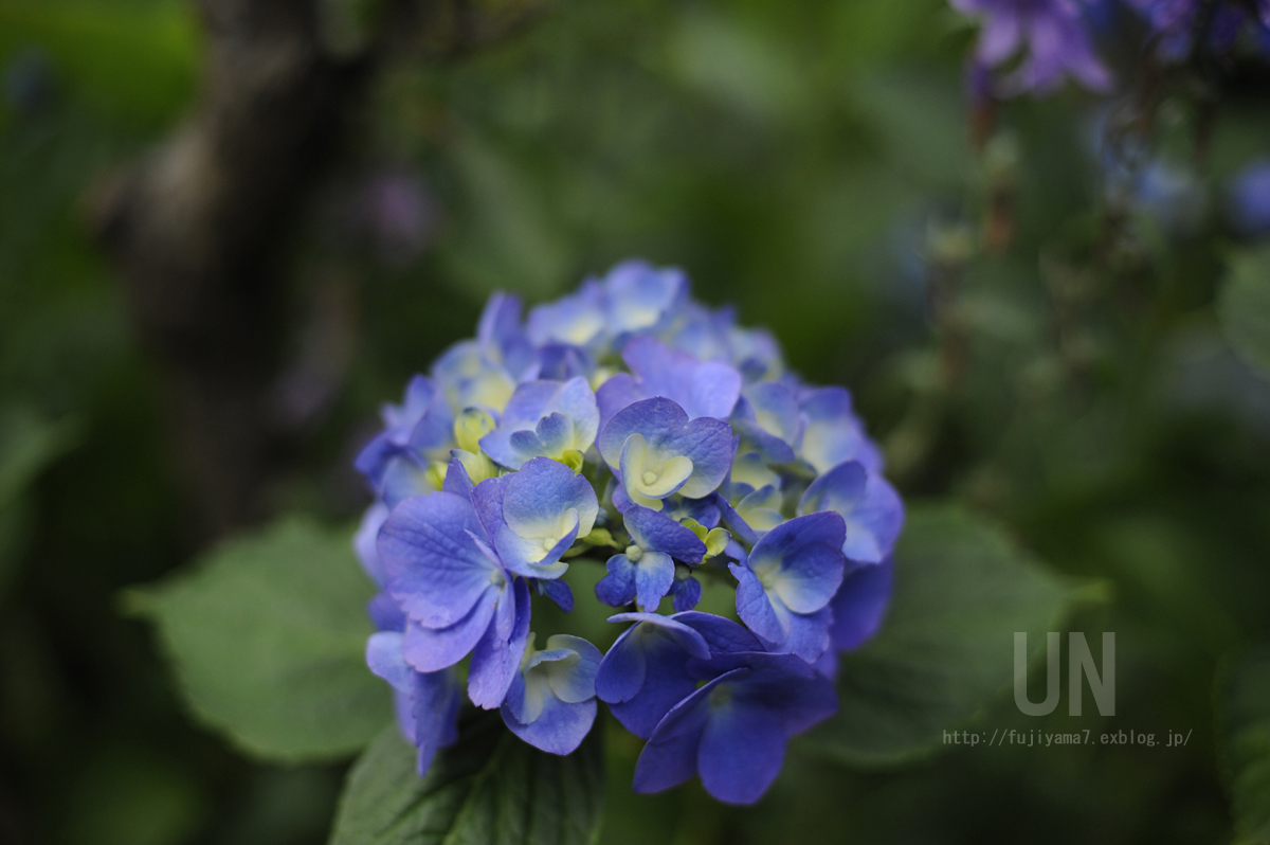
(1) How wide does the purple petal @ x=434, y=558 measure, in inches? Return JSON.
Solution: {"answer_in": 1.0}
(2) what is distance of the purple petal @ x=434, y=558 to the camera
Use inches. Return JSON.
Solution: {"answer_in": 9.3}
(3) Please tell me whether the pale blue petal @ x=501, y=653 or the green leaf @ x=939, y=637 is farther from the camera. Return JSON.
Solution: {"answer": "green leaf"}
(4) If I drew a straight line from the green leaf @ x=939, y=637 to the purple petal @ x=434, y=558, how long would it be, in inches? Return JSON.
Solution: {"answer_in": 5.4}
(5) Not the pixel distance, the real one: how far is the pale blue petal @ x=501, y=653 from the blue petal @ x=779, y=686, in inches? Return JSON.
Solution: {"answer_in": 2.2}
